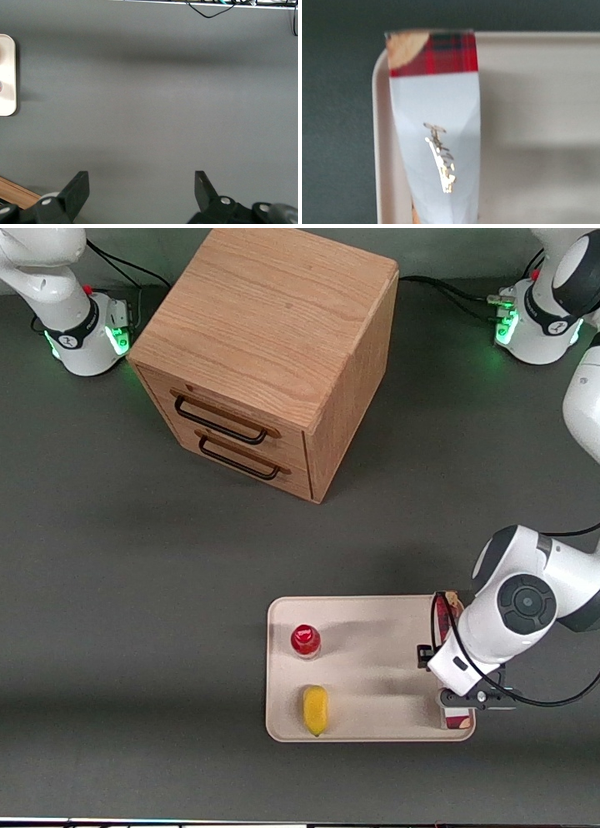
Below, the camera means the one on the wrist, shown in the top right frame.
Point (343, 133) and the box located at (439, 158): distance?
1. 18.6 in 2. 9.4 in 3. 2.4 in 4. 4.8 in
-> 4
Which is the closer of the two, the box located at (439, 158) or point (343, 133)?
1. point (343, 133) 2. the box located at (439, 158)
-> 2
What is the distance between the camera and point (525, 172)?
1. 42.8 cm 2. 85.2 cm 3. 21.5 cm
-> 3
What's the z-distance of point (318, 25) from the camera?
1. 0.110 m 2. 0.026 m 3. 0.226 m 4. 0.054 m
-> 3
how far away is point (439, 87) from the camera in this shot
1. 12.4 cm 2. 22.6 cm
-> 1
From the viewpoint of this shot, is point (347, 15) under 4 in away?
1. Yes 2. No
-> 2
